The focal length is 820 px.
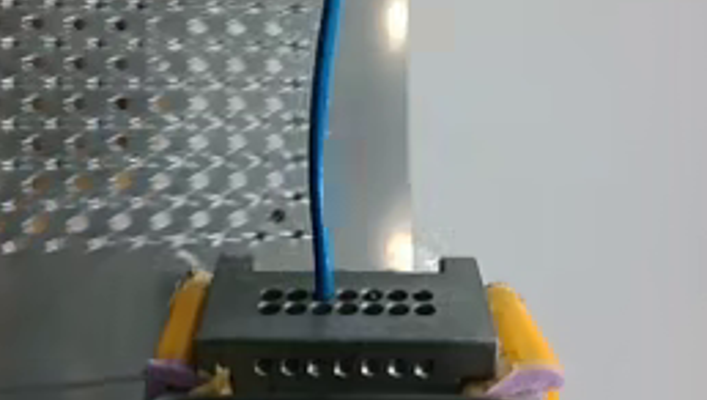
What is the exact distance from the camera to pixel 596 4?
3.715ft

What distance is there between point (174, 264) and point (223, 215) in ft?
0.116

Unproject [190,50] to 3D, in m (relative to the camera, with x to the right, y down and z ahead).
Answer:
(-0.084, -0.077, 0.423)

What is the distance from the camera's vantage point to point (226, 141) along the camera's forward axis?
426 millimetres

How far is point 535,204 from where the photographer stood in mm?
1106

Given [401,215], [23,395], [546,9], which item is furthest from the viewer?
[546,9]

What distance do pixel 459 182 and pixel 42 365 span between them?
74.5cm

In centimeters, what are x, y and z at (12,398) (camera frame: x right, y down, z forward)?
(-16.6, 9.7, 40.3)

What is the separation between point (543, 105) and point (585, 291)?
257 mm

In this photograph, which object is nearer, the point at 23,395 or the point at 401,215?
the point at 23,395

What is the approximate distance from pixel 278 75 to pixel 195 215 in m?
0.085

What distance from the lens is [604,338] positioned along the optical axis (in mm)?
1125

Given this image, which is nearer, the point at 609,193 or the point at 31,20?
the point at 31,20

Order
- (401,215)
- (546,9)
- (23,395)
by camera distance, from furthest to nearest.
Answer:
(546,9), (401,215), (23,395)

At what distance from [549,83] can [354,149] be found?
73.6 cm

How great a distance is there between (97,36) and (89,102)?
0.110ft

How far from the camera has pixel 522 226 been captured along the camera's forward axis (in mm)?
1101

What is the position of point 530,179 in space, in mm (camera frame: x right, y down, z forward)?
(236, -28, 1104)

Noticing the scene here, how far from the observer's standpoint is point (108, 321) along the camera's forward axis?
412 mm

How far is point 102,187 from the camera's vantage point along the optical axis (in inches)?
16.29

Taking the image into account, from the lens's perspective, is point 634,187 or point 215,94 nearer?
point 215,94

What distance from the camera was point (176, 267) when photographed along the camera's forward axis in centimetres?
42.0

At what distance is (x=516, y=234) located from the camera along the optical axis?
110.0 cm
